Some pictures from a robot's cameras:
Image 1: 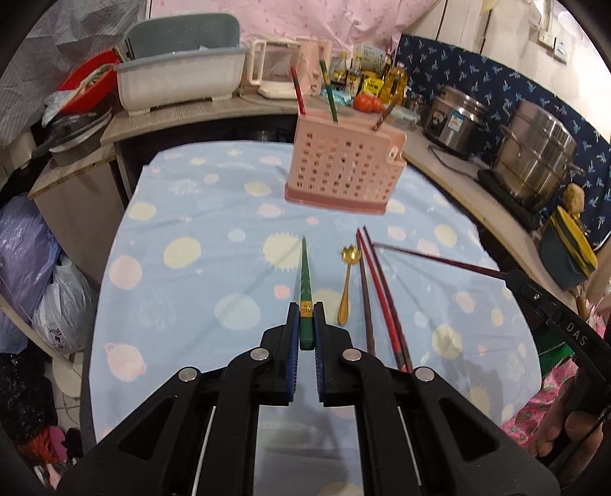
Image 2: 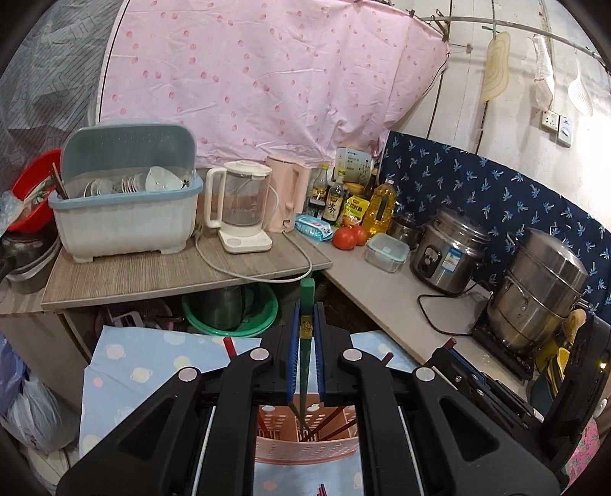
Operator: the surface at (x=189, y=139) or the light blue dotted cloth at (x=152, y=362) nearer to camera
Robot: the light blue dotted cloth at (x=152, y=362)
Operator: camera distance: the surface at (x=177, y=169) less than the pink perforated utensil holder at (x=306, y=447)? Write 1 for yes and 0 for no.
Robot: 0
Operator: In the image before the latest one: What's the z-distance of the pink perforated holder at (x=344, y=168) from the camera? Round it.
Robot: 34 centimetres
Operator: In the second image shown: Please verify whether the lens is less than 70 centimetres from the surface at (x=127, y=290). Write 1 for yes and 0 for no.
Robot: 1
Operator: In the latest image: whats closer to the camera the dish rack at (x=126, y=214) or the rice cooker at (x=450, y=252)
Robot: the dish rack
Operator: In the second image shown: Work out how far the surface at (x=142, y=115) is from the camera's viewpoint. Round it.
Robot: 49 centimetres
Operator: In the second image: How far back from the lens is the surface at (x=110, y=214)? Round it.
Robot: 37 centimetres
